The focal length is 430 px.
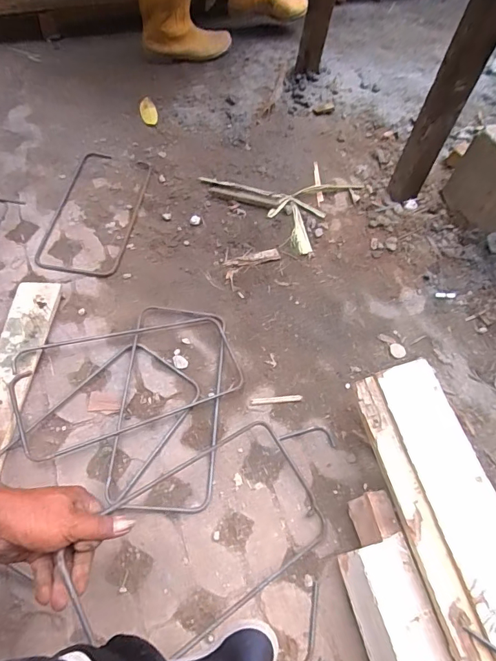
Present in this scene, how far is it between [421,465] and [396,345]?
0.941 ft

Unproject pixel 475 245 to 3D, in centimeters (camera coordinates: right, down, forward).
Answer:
(47.5, -17.7, 90.0)

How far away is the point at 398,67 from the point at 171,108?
711mm

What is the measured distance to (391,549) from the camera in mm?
552

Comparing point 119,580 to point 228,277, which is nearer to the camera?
point 119,580

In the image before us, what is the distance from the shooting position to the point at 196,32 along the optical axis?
1.21 metres

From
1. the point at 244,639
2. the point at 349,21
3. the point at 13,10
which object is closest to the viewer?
the point at 244,639

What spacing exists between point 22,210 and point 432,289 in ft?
2.83

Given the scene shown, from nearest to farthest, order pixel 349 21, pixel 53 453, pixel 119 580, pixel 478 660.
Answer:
pixel 478 660, pixel 119 580, pixel 53 453, pixel 349 21

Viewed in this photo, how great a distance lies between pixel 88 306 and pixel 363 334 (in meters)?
0.52

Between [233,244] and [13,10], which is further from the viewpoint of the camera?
[13,10]

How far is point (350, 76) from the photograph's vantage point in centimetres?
125.3

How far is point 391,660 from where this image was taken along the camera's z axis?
0.49 m

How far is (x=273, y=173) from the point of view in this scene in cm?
105.4

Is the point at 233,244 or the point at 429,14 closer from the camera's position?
the point at 233,244

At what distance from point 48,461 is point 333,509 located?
1.435 feet

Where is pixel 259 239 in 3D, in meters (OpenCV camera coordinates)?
(0.026, -0.198, 0.935)

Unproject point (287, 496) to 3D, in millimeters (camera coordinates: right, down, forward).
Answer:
(60, 253, 660)

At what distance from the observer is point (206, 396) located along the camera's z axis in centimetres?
72.1

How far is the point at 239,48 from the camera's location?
4.269ft

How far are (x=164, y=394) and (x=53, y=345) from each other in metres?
0.20

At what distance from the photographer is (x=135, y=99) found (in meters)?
1.15

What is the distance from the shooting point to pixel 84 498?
0.45 m
